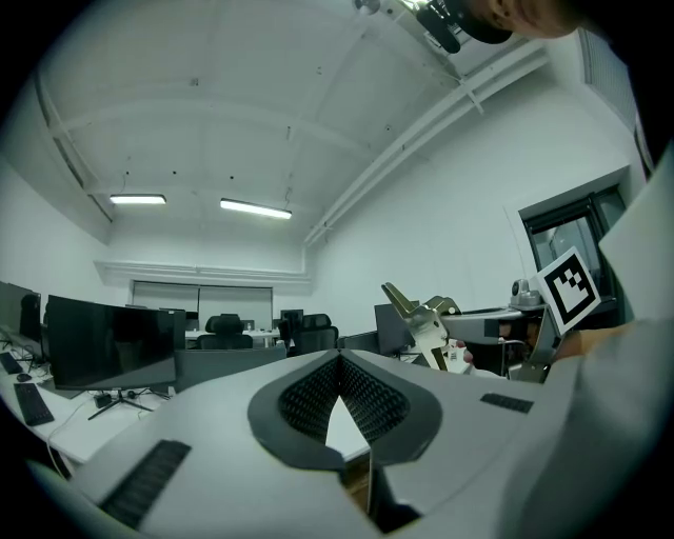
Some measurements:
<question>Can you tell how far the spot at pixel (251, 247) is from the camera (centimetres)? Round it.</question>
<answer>349 centimetres.</answer>
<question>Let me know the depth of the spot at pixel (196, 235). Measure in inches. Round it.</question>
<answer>114 inches.</answer>
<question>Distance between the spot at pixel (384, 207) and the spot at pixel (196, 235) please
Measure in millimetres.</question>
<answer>3964 millimetres.</answer>
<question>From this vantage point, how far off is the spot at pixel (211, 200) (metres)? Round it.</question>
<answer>2.55 metres.</answer>
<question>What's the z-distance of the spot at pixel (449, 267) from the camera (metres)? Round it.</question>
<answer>1.40 metres.</answer>
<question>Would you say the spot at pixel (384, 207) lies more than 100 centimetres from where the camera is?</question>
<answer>Yes.</answer>
